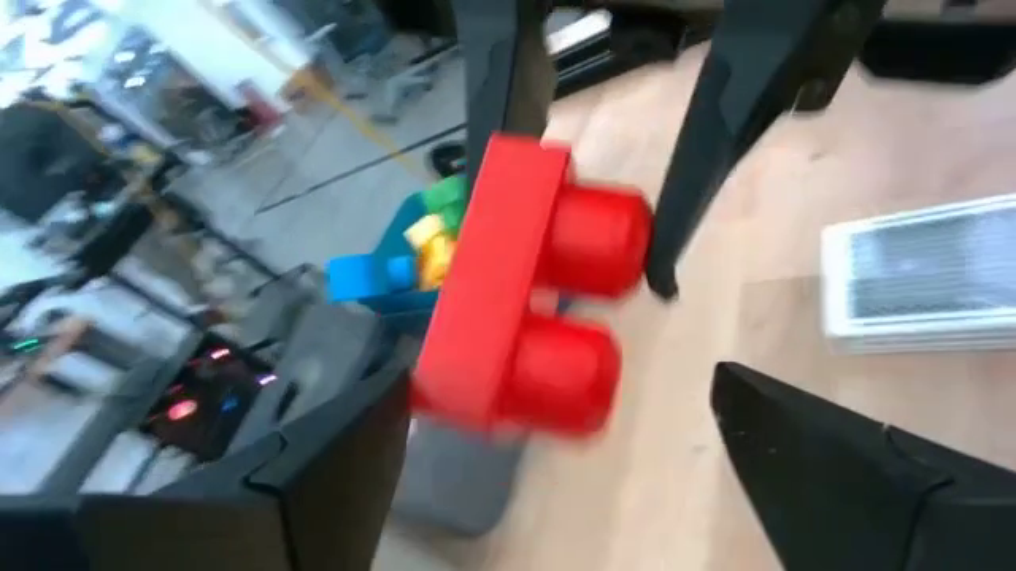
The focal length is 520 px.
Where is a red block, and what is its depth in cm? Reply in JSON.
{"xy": [519, 365], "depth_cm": 10.7}
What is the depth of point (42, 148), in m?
2.006
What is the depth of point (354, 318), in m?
0.427
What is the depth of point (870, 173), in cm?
28.4
